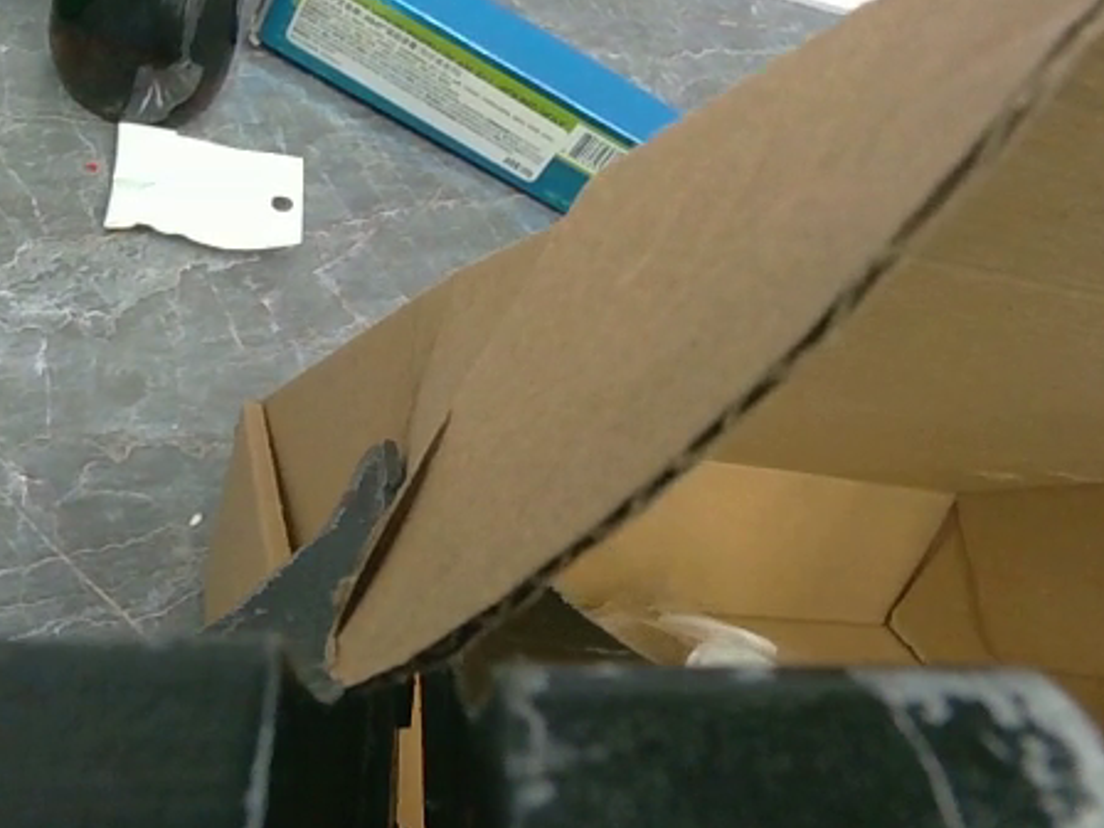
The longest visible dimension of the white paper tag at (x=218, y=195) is 2.6 inches.
